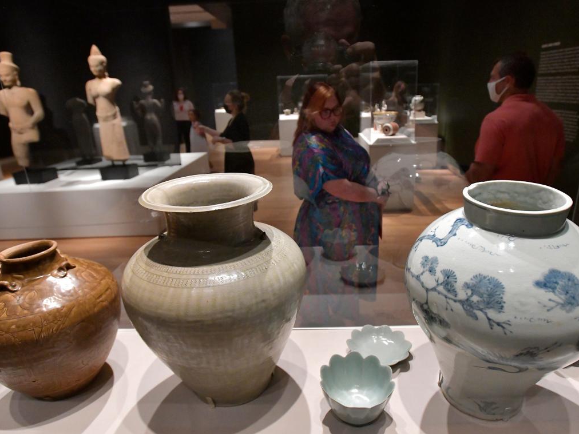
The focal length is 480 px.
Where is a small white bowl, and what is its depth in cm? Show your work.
Location: (356, 387)
Edges: (328, 362), (381, 410)
Size in the image = sqrt((381 - 328)^2 + (410 - 362)^2) = 72 px
Actual size ≈ 13.4 cm
Distance = focal length * actual size / size in the image = 480 * 13.4 / 72 = 89.3 cm
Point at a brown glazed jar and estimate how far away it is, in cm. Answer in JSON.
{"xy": [40, 321], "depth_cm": 78.4}
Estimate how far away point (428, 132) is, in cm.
122.2
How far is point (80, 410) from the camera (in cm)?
88.8
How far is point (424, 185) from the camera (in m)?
1.288
